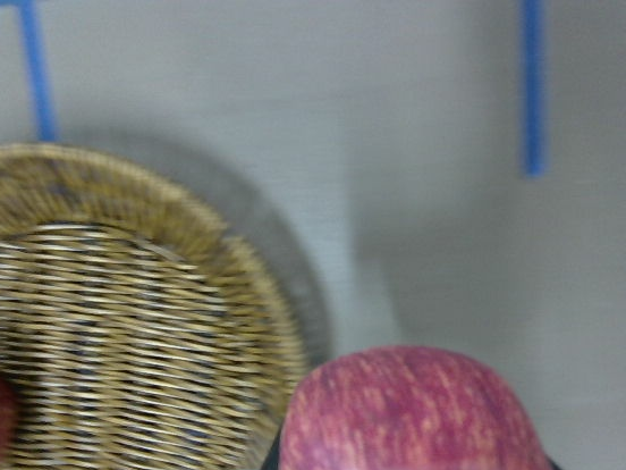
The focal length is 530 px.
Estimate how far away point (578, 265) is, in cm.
25.5
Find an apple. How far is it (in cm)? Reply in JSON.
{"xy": [411, 447], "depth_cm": 9.5}
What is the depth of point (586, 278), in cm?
25.6
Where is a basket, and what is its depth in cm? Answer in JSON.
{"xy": [138, 328], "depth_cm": 26.5}
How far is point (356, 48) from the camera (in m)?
0.25
